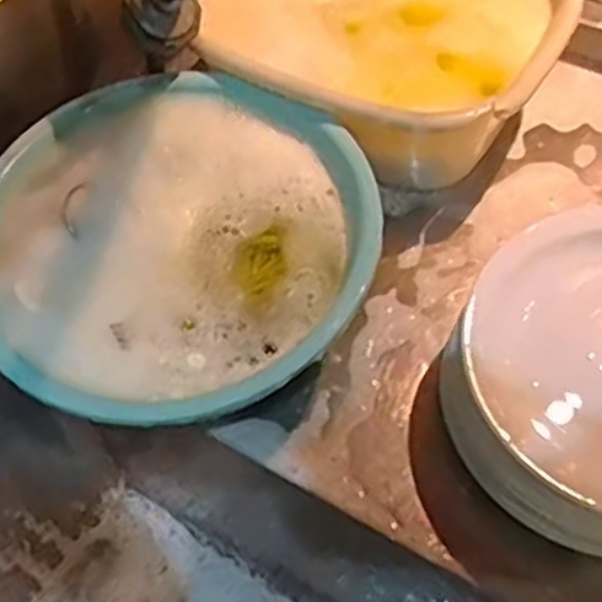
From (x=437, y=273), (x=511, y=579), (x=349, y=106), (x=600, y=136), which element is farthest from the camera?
(x=600, y=136)

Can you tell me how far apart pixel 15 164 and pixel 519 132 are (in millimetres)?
488

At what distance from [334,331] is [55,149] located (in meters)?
0.29

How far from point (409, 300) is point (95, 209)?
0.28 meters

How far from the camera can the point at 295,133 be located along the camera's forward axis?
26.66 inches

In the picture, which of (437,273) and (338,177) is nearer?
(338,177)

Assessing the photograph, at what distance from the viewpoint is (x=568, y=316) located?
1.990 ft

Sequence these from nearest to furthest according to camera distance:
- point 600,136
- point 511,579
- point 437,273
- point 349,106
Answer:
point 511,579, point 349,106, point 437,273, point 600,136

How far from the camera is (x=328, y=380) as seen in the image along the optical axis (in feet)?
2.16

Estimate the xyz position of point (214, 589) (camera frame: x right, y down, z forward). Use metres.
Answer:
(-0.098, 0.322, 0.931)

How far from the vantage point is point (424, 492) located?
61.5 cm

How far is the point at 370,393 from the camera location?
654mm

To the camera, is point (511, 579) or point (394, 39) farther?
point (394, 39)

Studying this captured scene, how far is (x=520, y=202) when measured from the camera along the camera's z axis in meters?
0.76

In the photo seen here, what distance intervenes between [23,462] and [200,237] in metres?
0.41

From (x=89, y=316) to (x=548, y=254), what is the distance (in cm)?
34.6

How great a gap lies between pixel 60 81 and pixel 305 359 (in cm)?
38.1

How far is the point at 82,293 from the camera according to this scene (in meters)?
0.60

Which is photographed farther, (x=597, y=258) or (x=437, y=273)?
(x=437, y=273)

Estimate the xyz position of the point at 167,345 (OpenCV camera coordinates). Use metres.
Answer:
(-0.096, 0.032, 0.583)

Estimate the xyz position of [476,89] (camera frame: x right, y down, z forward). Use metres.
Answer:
(0.153, -0.185, 0.703)

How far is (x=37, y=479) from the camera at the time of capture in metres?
0.91

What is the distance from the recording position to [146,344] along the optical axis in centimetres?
58.2
